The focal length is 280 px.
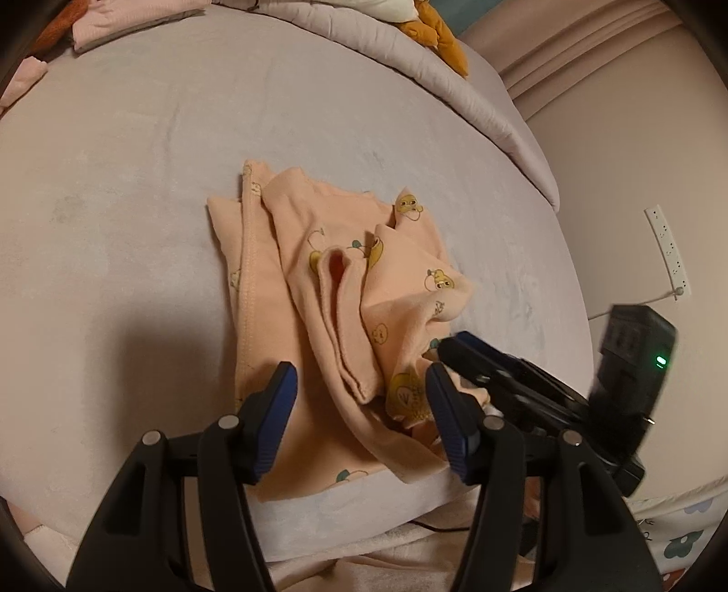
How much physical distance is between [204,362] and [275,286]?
0.07 meters

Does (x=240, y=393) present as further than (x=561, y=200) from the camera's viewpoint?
No

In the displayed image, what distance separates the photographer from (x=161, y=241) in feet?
0.50

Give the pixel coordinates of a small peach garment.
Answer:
(337, 273)

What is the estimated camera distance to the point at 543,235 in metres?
0.61

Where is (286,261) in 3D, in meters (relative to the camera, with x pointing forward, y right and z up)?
(0.173, -0.050, 0.024)

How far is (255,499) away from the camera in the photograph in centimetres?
13.5

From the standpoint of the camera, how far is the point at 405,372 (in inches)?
5.71

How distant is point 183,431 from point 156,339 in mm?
58

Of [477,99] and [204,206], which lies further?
[477,99]

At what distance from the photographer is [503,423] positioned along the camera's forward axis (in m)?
0.07

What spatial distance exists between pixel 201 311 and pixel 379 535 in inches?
8.94

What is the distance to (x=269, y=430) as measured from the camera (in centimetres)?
8.2

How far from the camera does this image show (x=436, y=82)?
474 millimetres

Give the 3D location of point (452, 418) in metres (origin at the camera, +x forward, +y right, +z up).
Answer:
(0.082, 0.028, -0.039)

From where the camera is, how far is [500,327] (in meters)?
0.34

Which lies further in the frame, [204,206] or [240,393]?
[204,206]

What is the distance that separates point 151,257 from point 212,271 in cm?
4.7
